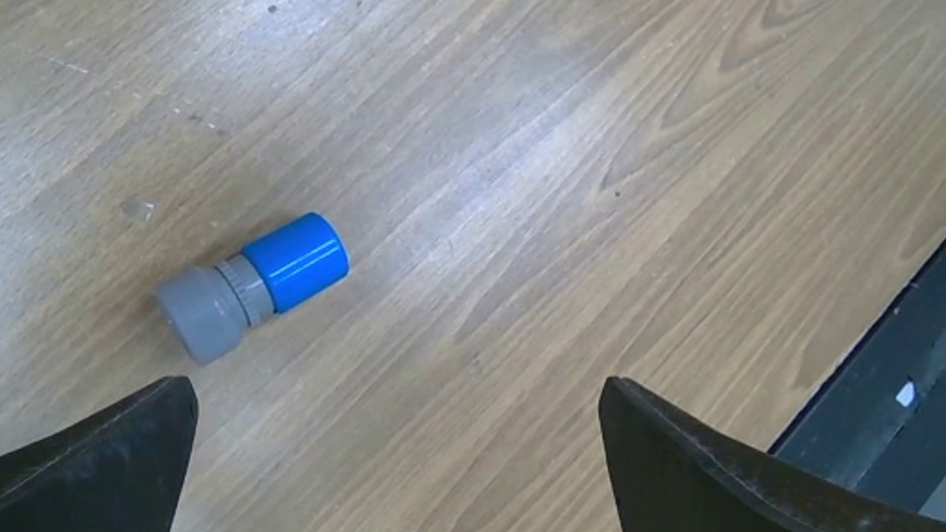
(1) What's the sideways correction so the jaws line up with the blue-capped stub at x=300, y=257?
Solution: left by 38 mm
